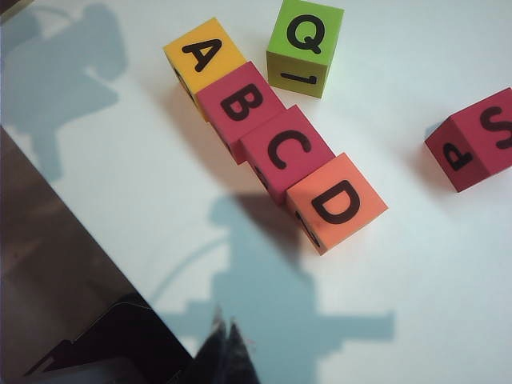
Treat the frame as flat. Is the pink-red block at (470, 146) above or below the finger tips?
The pink-red block at (470, 146) appears above the finger tips in the frame.

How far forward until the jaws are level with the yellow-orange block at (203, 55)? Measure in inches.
9.2 inches ahead.

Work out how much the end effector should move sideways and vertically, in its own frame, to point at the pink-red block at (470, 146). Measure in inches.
The alignment correction needed for the pink-red block at (470, 146) in the gripper frame is 5.9 inches right and 1.0 inches down.

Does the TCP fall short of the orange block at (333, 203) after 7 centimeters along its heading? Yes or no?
Yes.

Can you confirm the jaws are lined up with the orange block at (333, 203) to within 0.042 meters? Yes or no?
No.

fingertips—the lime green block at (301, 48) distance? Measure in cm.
That's about 23.9 centimeters.

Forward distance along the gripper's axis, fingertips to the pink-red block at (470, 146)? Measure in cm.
Roughly 17.3 centimeters.

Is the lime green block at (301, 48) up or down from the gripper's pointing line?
In the tool frame, the vertical direction toward the lime green block at (301, 48) is up.

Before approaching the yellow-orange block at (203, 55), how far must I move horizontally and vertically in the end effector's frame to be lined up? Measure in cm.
Aligning the claw with the yellow-orange block at (203, 55) in the end effector's frame takes 4.0 centimeters left and 2.3 centimeters up.

